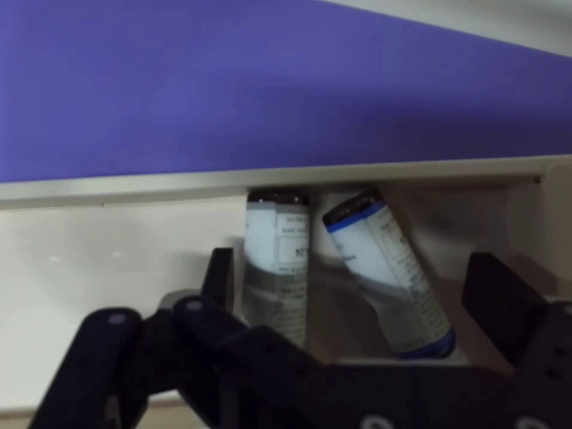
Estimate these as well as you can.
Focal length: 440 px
Calculate the distance from the surface at (161, 215) to the surface at (282, 303).
0.059 metres
The surface at (336, 97) is how far from the camera?
0.181 metres
Find the distance between the surface at (264, 310) and the camera.
0.153 metres
The surface at (252, 300) is how far from the camera?
0.155 metres
